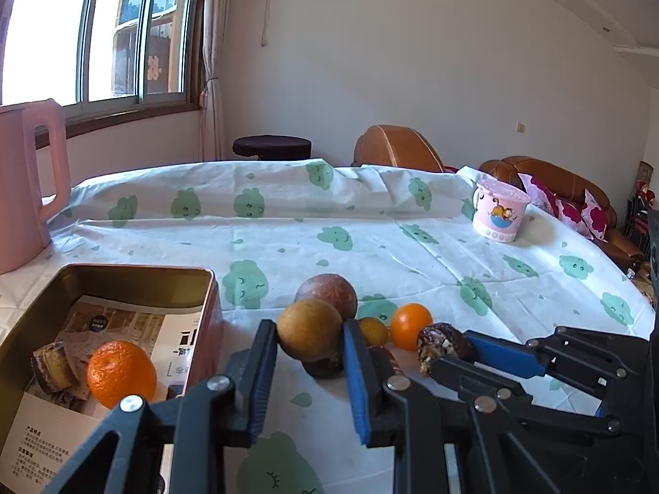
If you cropped inward from the right edge of this photo, which would be cut off first, the orange located at x=120, y=370 or the small tan round fruit located at x=310, y=323?
=> the small tan round fruit
A caption banner slides in from one edge of the photo. From which edge, top or bottom, must it come to cover the big brown round fruit located at x=334, y=289 before the orange located at x=120, y=370?
=> top
First claim: the small tan round fruit located at x=310, y=323 is not nearer the camera than the big brown round fruit located at x=334, y=289. Second claim: the big brown round fruit located at x=334, y=289 is not nearer the camera than the small tan round fruit located at x=310, y=323. Which is mistaken, the second claim or the first claim?
=> the first claim
Which sideways nudge to the orange located at x=120, y=370 is the risky one with the small tan round fruit located at x=310, y=323 nearby, right or left from the camera's view?
=> right
